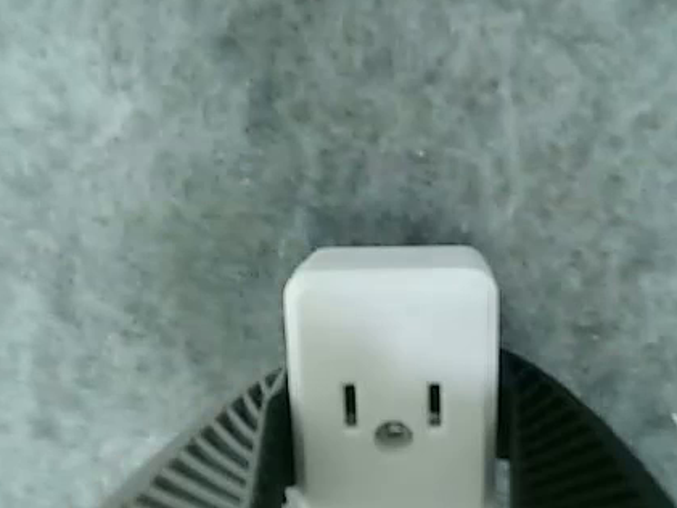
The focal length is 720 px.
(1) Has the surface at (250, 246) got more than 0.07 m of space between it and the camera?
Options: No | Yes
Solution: Yes
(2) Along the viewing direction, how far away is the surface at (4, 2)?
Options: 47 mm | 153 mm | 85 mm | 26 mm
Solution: 153 mm
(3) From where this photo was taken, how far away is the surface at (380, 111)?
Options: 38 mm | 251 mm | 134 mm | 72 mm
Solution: 134 mm
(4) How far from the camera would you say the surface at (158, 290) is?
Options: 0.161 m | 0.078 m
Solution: 0.161 m
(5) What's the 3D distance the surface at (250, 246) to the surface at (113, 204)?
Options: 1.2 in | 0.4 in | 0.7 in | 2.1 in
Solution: 1.2 in
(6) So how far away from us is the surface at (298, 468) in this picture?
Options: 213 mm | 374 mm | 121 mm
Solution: 121 mm
